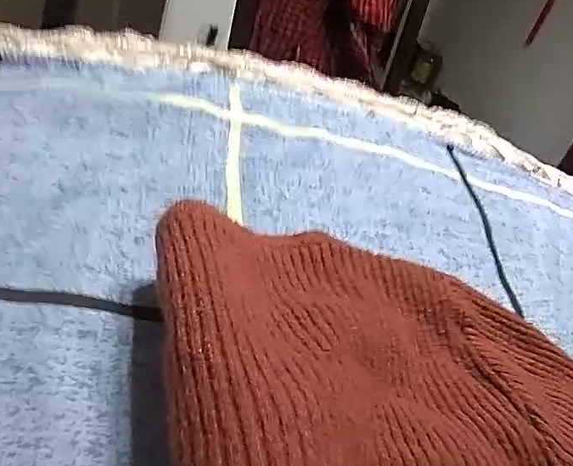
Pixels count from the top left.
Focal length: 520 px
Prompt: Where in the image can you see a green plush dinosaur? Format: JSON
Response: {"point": null}

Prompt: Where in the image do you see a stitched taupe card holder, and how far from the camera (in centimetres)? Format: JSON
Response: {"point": null, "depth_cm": null}

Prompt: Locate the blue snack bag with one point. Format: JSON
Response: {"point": null}

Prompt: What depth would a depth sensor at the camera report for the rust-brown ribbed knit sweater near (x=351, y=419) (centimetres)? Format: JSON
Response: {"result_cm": 13.8}

